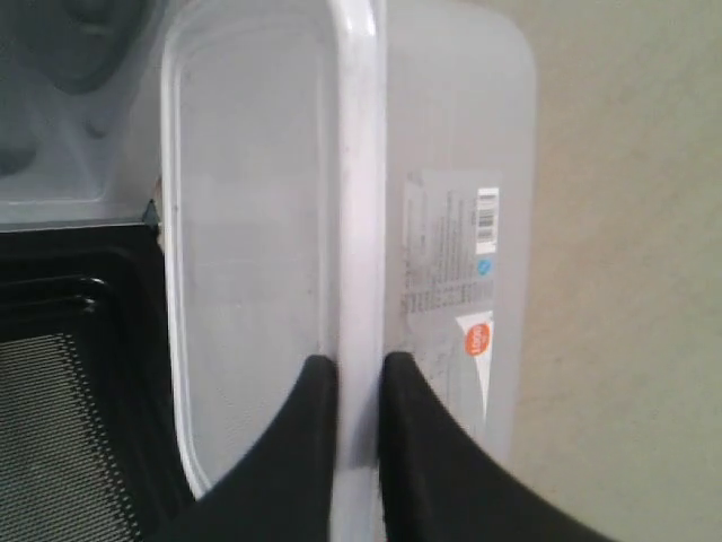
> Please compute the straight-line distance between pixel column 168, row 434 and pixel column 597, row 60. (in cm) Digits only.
25.5
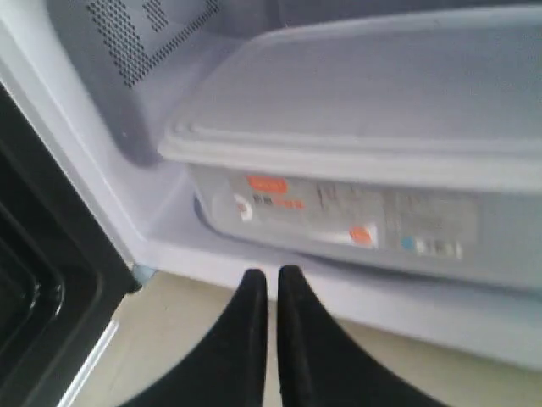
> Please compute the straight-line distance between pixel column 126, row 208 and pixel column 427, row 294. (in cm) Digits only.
17.8
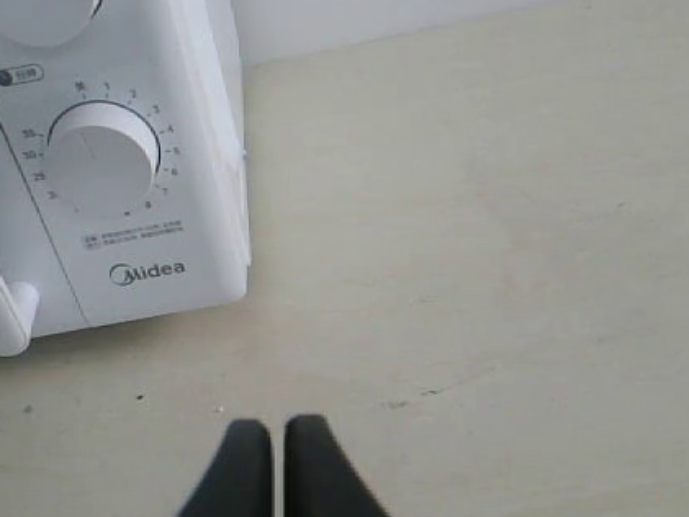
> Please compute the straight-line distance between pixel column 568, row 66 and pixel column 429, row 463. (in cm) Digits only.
35.3
